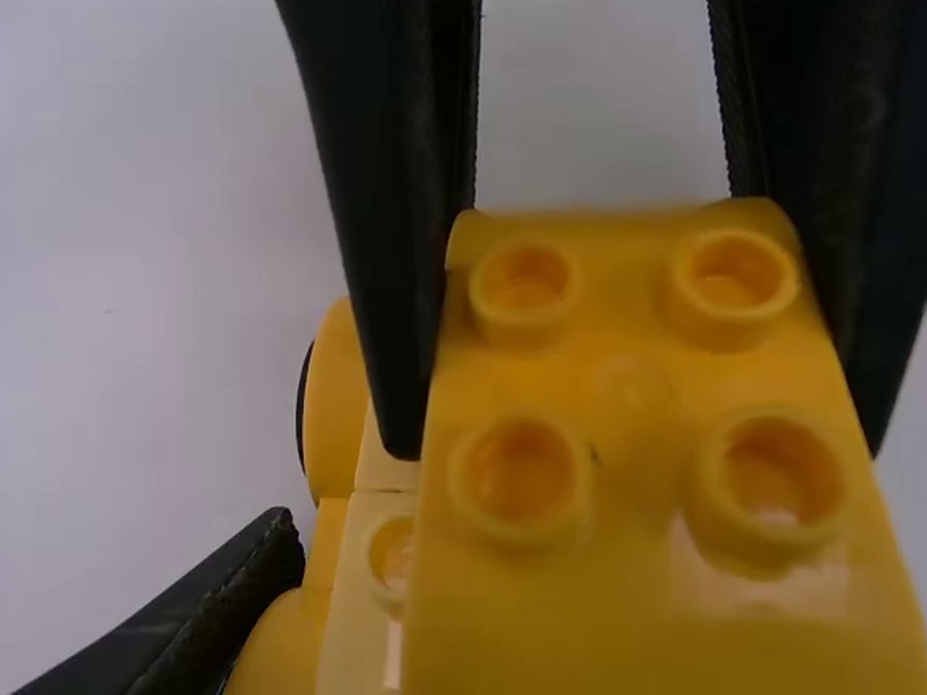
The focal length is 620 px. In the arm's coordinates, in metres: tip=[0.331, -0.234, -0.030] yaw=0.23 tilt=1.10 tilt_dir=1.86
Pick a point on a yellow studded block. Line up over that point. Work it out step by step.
Yellow studded block: pixel (635, 393)
Spot straight below the gripper: (484, 544)
Offset right in the picture ≈ 0.018 m
Offset up in the picture ≈ -0.001 m
Picture right, in the arm's axes = (cos(yaw), sin(yaw)) = (cos(0.23), sin(0.23)) = (0.974, 0.228)
Picture up, in the arm's axes = (-sin(yaw), cos(yaw)) = (-0.228, 0.974)
Move = offset right × picture right + offset up × picture up = 0.018 × (0.974, 0.228) + (-0.001) × (-0.228, 0.974) = (0.018, 0.003) m
Target = tip + move = (0.331, -0.234) + (0.018, 0.003) = (0.349, -0.231) m
Distance to move = √(0.018² + 0.003²) = 0.018 m
Already lined up (within 0.02 m)? 0.018 < 0.02, so yes
